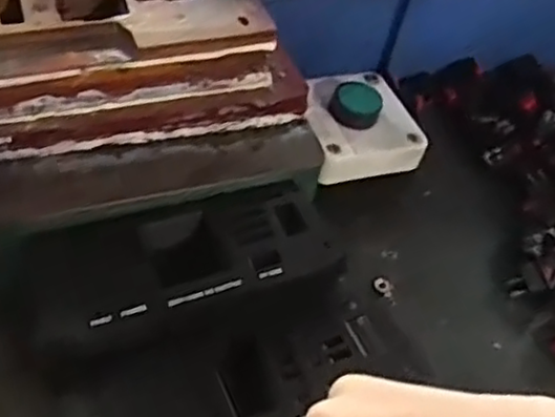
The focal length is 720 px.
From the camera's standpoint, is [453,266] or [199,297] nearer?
[199,297]

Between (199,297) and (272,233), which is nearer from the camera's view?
(199,297)

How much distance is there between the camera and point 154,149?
0.369m

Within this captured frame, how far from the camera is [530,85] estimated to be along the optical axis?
20.20 inches

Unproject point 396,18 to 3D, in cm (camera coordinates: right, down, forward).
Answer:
(7.8, -12.7, 48.1)

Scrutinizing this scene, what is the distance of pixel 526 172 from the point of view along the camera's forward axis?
1.550 feet

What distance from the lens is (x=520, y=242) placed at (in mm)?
442

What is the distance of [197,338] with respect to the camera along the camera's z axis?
32.1 centimetres

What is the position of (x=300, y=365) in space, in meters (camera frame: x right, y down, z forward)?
(0.009, 0.069, 0.337)

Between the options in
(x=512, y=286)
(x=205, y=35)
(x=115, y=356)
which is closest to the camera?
(x=115, y=356)

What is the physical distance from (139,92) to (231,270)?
3.98 inches

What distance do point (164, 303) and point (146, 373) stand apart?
31mm

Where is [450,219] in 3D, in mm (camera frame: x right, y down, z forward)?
(103, 5, 457)

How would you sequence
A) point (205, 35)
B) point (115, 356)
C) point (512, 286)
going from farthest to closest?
point (512, 286) → point (205, 35) → point (115, 356)

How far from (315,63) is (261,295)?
0.730 feet

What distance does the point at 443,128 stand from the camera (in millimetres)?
496

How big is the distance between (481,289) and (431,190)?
0.069 m

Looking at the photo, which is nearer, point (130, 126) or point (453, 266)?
point (130, 126)

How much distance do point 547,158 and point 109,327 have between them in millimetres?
303

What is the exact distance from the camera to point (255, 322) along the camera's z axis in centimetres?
33.3

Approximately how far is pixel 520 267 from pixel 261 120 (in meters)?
0.173

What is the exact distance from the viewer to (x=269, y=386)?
326mm

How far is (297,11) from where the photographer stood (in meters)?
0.471
